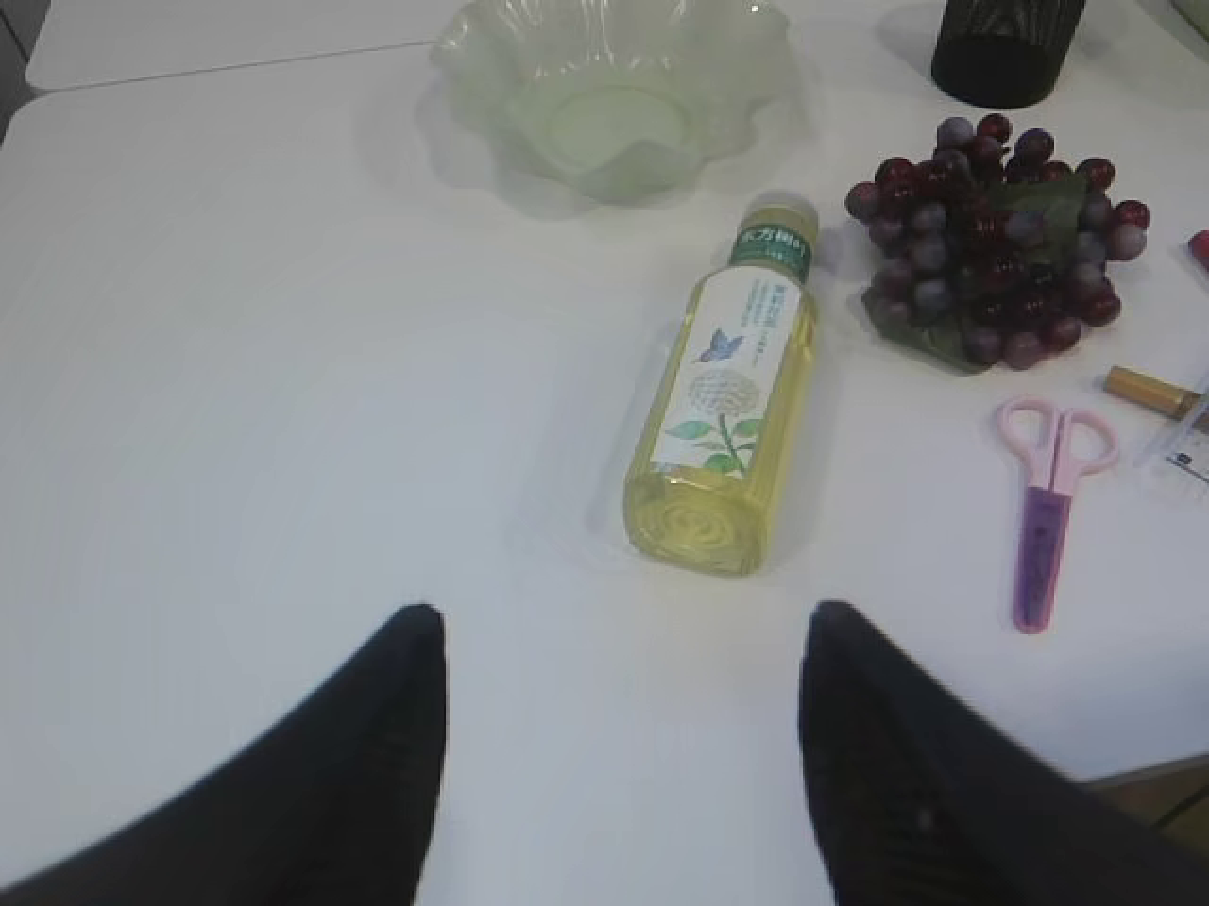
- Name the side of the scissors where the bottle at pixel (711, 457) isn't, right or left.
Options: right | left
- right
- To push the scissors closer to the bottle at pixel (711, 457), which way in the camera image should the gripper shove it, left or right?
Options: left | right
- left
